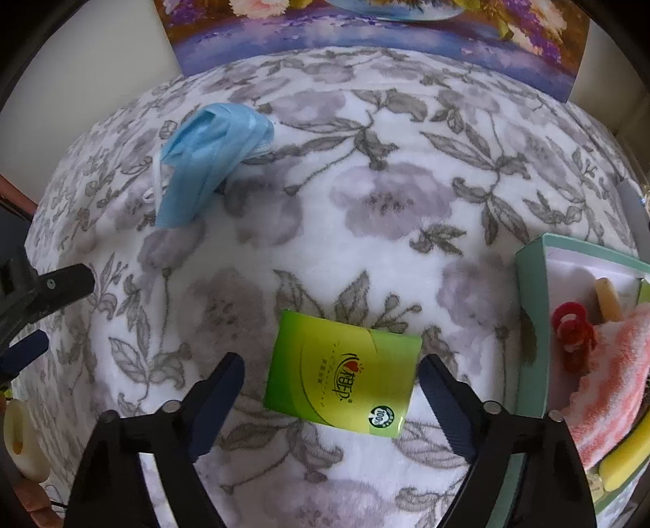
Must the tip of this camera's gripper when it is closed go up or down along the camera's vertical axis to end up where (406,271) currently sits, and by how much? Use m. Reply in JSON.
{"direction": "up", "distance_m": 0.045}

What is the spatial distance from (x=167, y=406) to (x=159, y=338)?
0.09 metres

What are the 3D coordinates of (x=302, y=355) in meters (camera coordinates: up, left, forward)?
(-0.029, 0.011, 0.101)

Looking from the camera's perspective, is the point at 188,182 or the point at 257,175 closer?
the point at 188,182

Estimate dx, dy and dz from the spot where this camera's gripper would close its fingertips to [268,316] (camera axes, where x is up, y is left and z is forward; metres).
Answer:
(0.020, 0.034, 0.002)

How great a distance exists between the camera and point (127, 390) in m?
0.13

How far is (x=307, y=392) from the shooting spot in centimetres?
9.8

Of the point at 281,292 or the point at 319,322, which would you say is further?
the point at 281,292

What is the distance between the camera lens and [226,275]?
0.460 feet

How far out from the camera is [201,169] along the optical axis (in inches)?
4.51

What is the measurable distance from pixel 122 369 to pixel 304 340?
0.15 meters

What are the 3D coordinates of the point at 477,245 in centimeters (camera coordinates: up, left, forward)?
(2.5, -8.9, 12.9)

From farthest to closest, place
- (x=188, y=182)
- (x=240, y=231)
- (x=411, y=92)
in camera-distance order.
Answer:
(x=411, y=92), (x=240, y=231), (x=188, y=182)

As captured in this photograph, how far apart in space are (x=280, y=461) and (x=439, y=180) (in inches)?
7.71

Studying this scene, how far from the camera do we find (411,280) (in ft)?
0.42

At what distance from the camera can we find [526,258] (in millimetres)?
109

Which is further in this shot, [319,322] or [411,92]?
[411,92]

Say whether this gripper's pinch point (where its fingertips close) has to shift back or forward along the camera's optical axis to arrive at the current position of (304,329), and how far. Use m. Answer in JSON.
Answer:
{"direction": "back", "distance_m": 0.025}

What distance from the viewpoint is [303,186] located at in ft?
0.49

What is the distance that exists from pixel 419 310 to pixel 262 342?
85 mm

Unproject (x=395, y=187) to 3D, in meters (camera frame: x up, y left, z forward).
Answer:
(0.061, -0.041, 0.143)

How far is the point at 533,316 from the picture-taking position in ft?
0.33

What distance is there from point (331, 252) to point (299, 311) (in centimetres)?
3.7

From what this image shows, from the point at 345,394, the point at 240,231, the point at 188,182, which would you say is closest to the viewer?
the point at 345,394

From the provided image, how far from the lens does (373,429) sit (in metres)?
0.09

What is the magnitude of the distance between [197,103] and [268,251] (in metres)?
0.23

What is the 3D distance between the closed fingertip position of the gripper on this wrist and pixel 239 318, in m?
0.06
